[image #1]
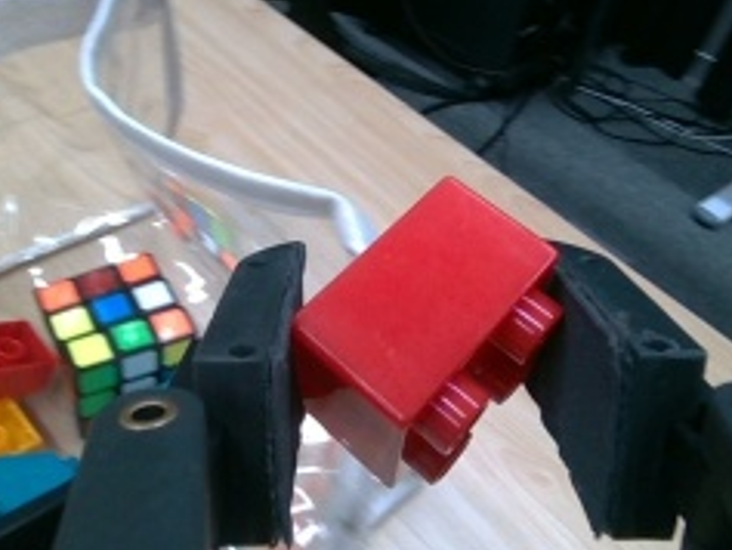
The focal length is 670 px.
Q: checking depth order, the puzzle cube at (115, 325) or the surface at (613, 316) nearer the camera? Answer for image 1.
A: The closer one is the surface at (613, 316).
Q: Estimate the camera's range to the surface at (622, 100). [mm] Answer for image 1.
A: 1885 mm.
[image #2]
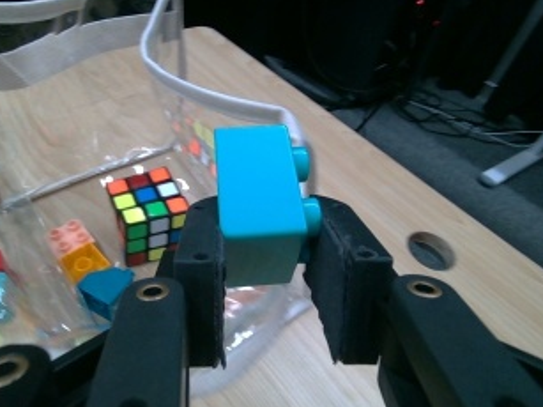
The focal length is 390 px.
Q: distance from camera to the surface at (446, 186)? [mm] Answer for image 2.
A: 1539 mm.
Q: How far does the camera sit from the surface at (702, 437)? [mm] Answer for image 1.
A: Roughly 69 mm from the viewpoint.
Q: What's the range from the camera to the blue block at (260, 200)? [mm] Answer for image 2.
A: Its depth is about 90 mm.
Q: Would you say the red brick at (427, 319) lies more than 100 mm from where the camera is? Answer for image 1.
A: no
